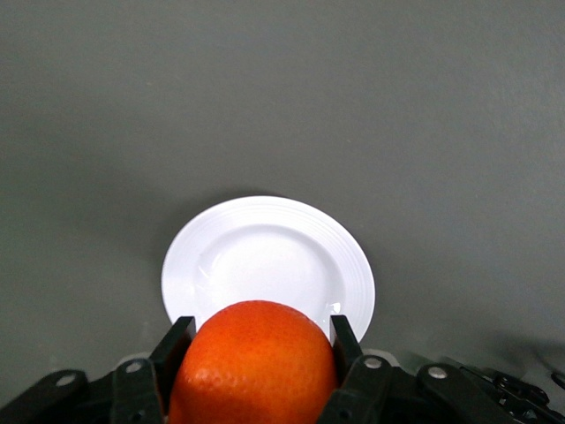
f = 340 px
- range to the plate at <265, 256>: 37 centimetres
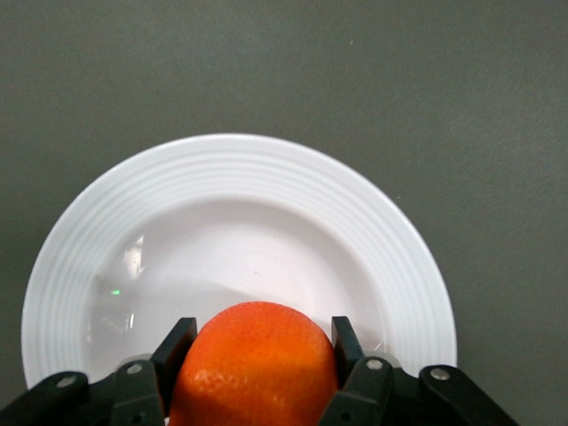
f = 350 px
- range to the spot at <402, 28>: 18 centimetres
